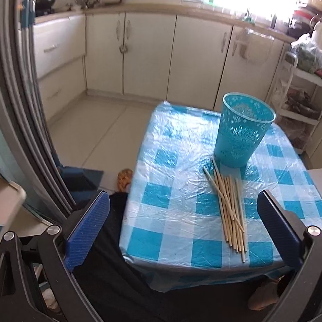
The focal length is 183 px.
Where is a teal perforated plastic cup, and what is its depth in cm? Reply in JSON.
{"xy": [243, 134], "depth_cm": 39.1}
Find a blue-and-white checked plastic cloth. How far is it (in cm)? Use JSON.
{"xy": [172, 199], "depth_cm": 36.4}
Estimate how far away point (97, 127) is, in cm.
117.0
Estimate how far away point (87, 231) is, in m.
0.077
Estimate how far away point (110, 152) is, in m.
1.009
